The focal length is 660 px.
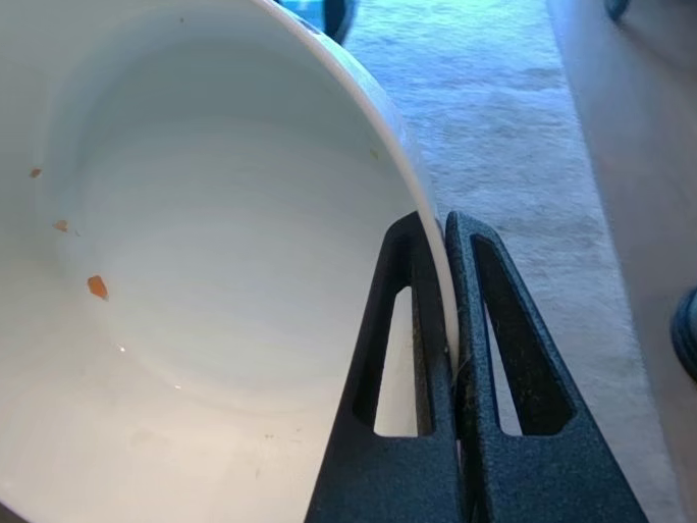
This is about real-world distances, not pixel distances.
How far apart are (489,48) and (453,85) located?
18.0cm

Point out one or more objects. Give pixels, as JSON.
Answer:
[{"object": "white dish", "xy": [121, 243]}]

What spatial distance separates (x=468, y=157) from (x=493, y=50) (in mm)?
399

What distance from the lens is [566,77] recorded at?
140.3 cm

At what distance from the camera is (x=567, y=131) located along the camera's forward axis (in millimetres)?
1281

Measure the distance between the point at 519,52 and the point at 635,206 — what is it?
1.719 feet

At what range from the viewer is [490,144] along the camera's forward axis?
1.258 metres

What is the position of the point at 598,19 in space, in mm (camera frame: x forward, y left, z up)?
(1572, -618, 597)

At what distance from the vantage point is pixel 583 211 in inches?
44.47

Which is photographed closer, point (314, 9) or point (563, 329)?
point (314, 9)

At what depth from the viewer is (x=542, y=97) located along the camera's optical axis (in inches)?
53.46

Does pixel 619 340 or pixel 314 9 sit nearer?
pixel 314 9

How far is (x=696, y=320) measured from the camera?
91.1 cm

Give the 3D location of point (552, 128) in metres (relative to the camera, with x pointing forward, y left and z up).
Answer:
(1.288, -0.410, 0.266)

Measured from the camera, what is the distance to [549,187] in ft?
3.848

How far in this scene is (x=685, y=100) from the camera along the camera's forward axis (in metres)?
1.345

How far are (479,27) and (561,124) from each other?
0.410 meters
